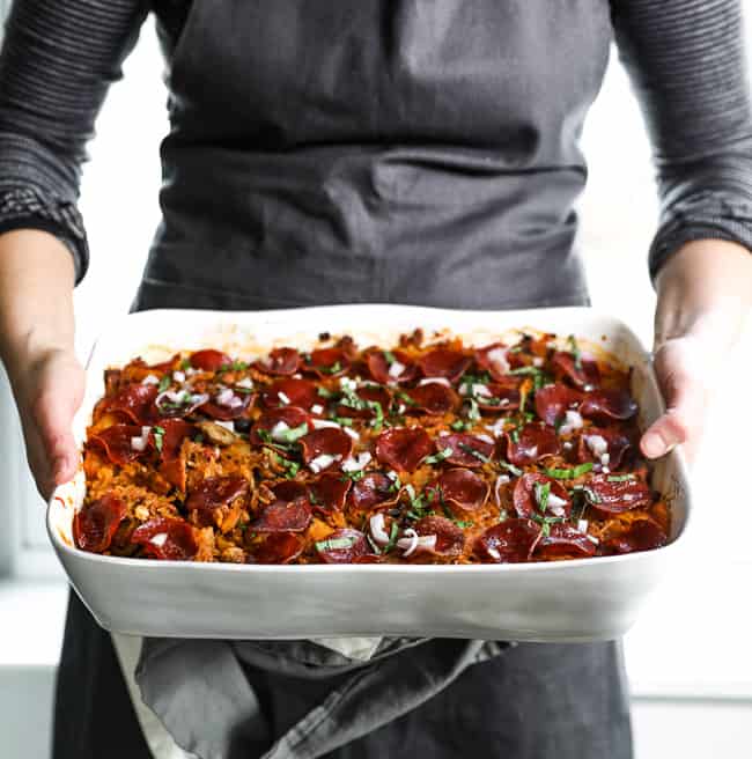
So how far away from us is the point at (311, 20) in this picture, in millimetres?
1112 millimetres
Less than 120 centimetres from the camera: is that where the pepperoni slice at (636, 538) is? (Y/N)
Y
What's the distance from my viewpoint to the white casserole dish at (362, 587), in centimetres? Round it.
87 centimetres
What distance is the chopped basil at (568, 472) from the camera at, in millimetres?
1015 millimetres
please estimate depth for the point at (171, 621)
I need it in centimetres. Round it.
90 centimetres
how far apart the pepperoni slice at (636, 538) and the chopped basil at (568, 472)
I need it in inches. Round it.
3 inches
